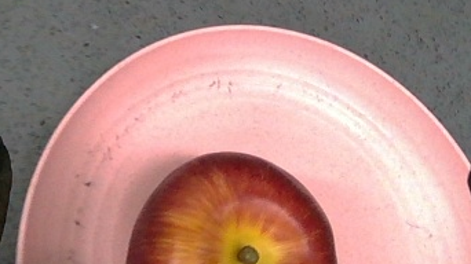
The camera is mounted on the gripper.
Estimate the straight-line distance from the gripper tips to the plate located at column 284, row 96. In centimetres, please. 20 centimeters
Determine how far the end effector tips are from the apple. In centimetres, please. 10 centimeters
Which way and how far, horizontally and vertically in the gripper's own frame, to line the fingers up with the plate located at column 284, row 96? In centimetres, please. right 4 centimeters and down 10 centimeters
